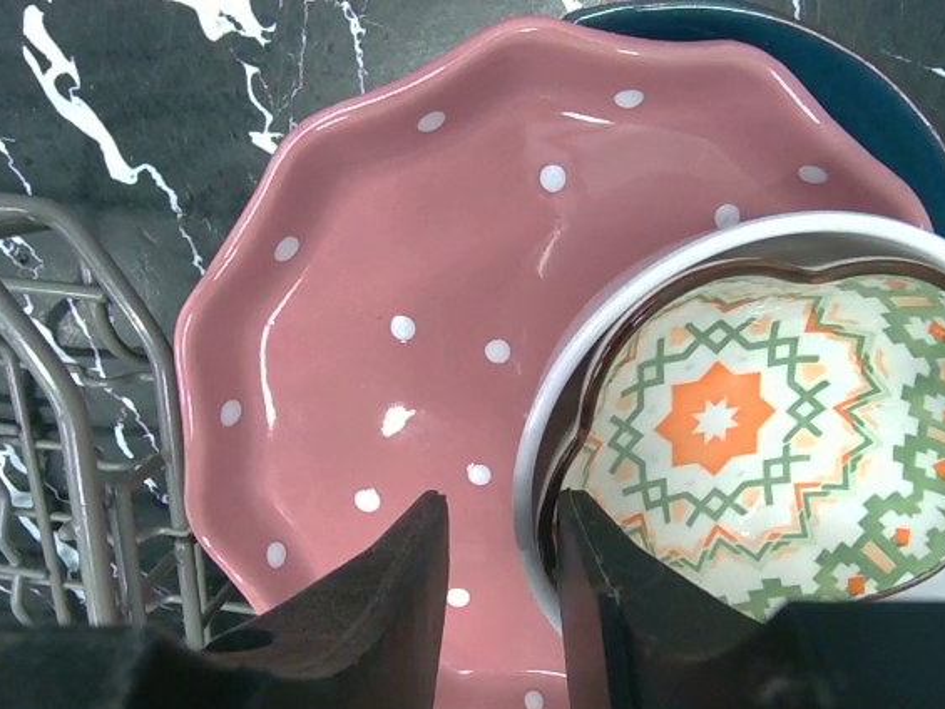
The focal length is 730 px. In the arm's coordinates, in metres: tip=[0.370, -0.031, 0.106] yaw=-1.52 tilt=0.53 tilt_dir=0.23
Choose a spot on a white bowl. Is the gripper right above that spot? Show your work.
White bowl: at (808, 241)
Where the gripper would land: (497, 415)
Error right in the picture ≈ 0.064 m
Error up in the picture ≈ 0.051 m
Picture right, in the arm's axes = (cos(yaw), sin(yaw)) = (cos(-1.52), sin(-1.52)) = (0.051, -0.999)
Picture up, in the arm's axes = (-sin(yaw), cos(yaw)) = (0.999, 0.051)
Move = error right × picture right + error up × picture up = 0.064 × (0.051, -0.999) + 0.051 × (0.999, 0.051) = (0.054, -0.061) m
Goal = tip + move = (0.370, -0.031) + (0.054, -0.061) = (0.424, -0.092) m
Distance to move = √(0.054² + (-0.061)²) = 0.081 m
Lined up (within 0.02 m)? 0.081 ≥ 0.02, so no
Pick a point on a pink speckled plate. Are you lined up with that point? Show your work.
Pink speckled plate: at (477, 188)
Where the gripper would land: (497, 415)
Error right in the picture ≈ -0.004 m
Error up in the picture ≈ 0.058 m
Picture right, in the arm's axes = (cos(yaw), sin(yaw)) = (cos(-1.52), sin(-1.52)) = (0.051, -0.999)
Picture up, in the arm's axes = (-sin(yaw), cos(yaw)) = (0.999, 0.051)
Move = error right × picture right + error up × picture up = -0.004 × (0.051, -0.999) + 0.058 × (0.999, 0.051) = (0.058, 0.007) m
Goal = tip + move = (0.370, -0.031) + (0.058, 0.007) = (0.428, -0.024) m
Distance to move = √(0.058² + 0.007²) = 0.058 m
Lined up (within 0.02 m)? 0.058 ≥ 0.02, so no
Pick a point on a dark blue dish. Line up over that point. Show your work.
Dark blue dish: at (862, 99)
Where the gripper would land: (497, 415)
Error right in the picture ≈ 0.086 m
Error up in the picture ≈ 0.079 m
Picture right, in the arm's axes = (cos(yaw), sin(yaw)) = (cos(-1.52), sin(-1.52)) = (0.051, -0.999)
Picture up, in the arm's axes = (-sin(yaw), cos(yaw)) = (0.999, 0.051)
Move = error right × picture right + error up × picture up = 0.086 × (0.051, -0.999) + 0.079 × (0.999, 0.051) = (0.083, -0.082) m
Goal = tip + move = (0.370, -0.031) + (0.083, -0.082) = (0.453, -0.113) m
Distance to move = √(0.083² + (-0.082)²) = 0.117 m
Lined up already (within 0.02 m)? 0.117 ≥ 0.02, so no
